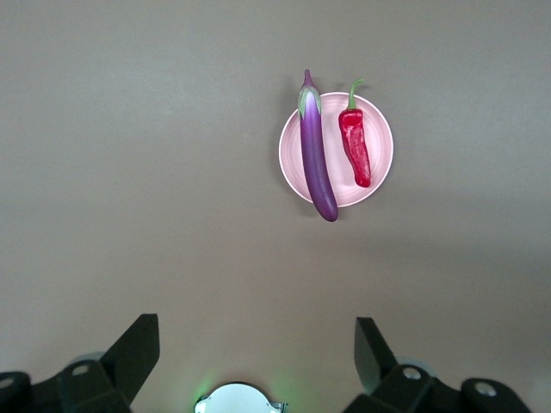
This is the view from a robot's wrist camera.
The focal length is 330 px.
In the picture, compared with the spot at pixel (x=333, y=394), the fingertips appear higher.
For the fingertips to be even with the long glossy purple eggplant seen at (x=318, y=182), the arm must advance 0.402 m.
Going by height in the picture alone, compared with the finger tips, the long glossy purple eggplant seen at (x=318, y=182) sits higher.
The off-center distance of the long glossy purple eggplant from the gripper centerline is 0.078 m to the right.
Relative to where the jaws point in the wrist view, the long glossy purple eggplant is 0.073 m up.
